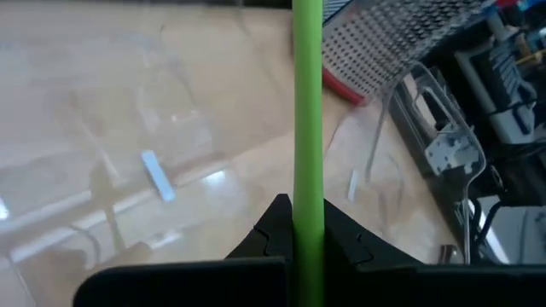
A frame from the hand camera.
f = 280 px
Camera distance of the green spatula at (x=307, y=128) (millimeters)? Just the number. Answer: 80
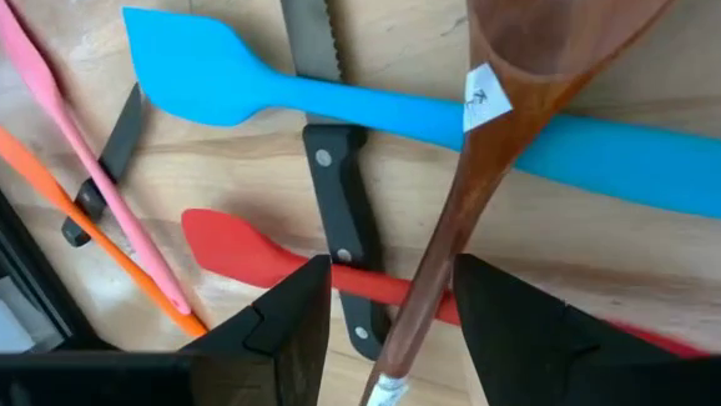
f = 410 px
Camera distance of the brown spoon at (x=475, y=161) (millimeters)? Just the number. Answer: 96
